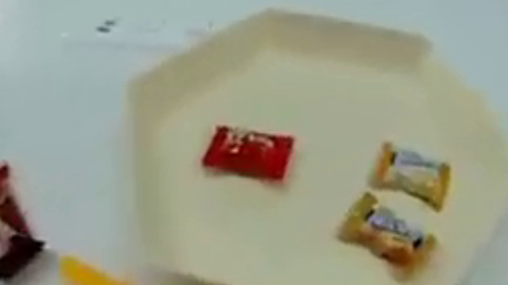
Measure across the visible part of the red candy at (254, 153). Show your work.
Physical size ≈ 4.0 cm
Edges: (211, 145), (287, 160)
Apparent size = √((287 − 211)² + (160 − 145)²) = 77 px
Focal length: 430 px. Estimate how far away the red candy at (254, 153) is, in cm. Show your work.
Depth = focal length × physical size / apparent size = 430 × 4.0 / 77 = 22.3 cm
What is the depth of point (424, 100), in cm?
23.5
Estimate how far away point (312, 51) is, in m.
0.267
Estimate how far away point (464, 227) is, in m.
0.185
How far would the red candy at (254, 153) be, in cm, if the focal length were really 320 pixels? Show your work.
Depth = focal length × physical size / apparent size = 320 × 4.0 / 77 = 16.6 cm
